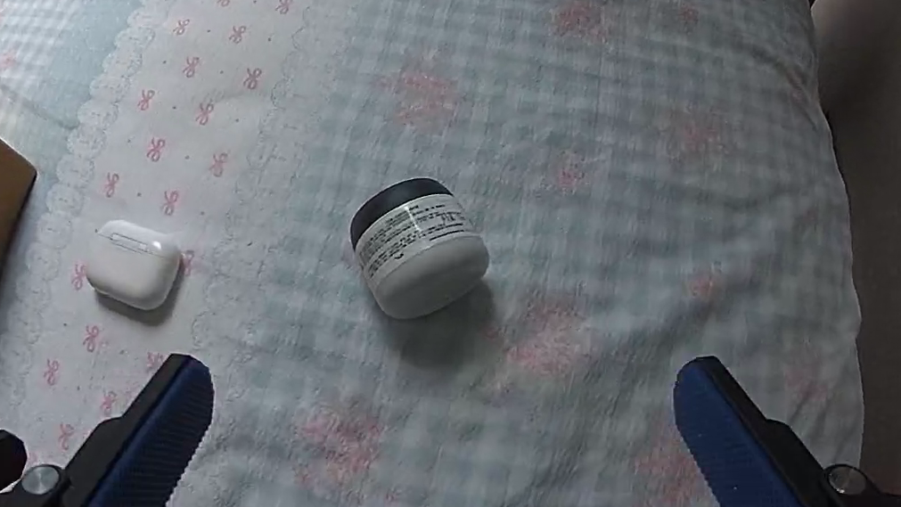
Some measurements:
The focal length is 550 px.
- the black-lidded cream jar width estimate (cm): 5
